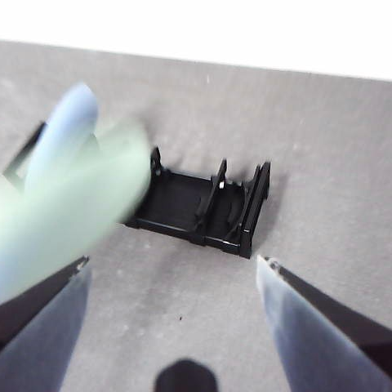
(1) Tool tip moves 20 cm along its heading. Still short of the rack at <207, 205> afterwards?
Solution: Yes.
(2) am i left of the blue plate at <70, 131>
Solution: No.
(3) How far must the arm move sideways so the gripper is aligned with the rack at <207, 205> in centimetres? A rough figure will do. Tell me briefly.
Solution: My estimate is 4 cm to the right.
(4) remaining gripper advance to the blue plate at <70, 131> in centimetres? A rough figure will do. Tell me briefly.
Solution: Around 39 cm forward.
